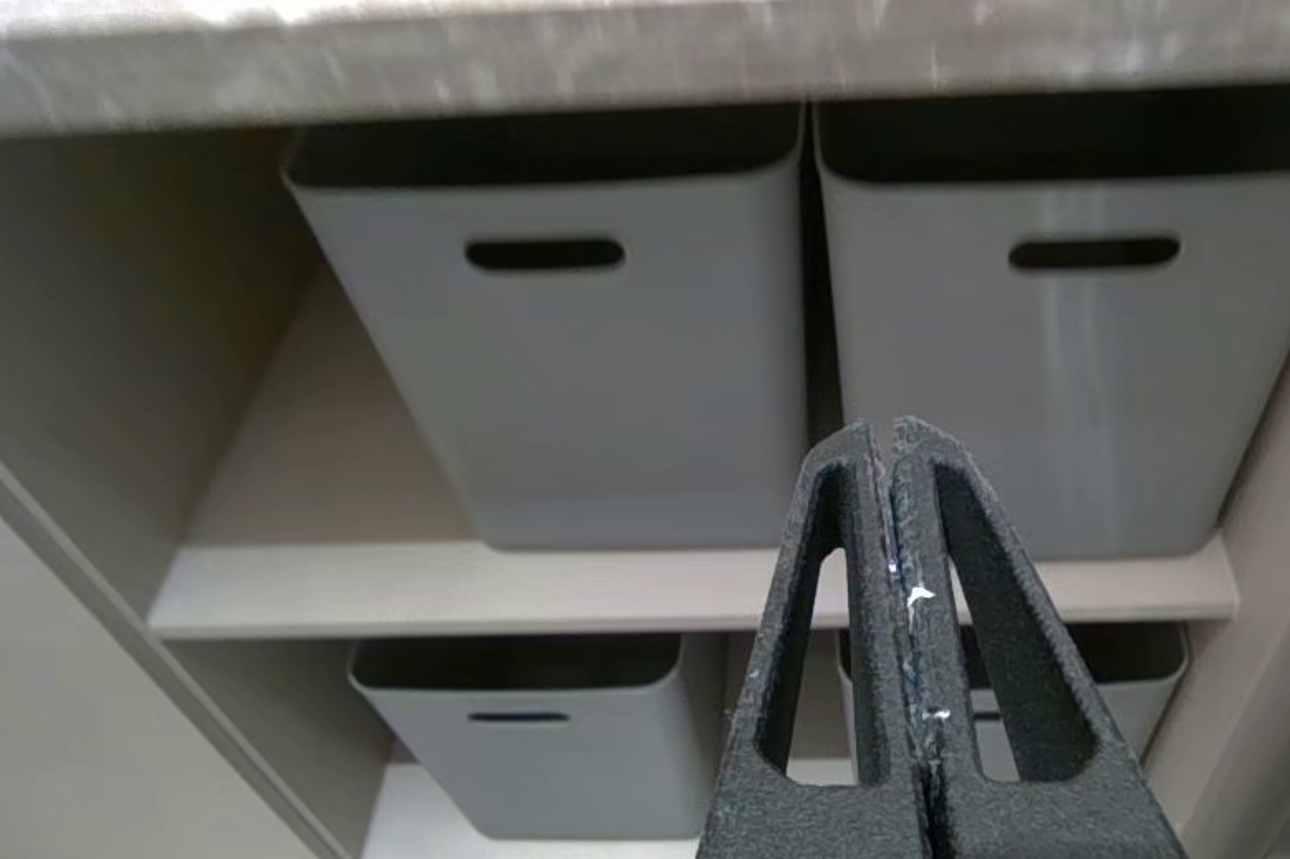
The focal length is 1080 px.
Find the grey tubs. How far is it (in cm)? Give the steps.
Position in the image: (562, 341)
Edges: (370, 335), (804, 325)
Size in the image = √((804 - 370)² + (335 - 325)²) = 434 px
Actual size ≈ 23.3 cm
Depth = focal length × actual size / size in the image = 1080 × 23.3 / 434 = 58.0 cm
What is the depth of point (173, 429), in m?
0.747
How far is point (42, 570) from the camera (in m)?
0.641
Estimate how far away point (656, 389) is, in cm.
60.4
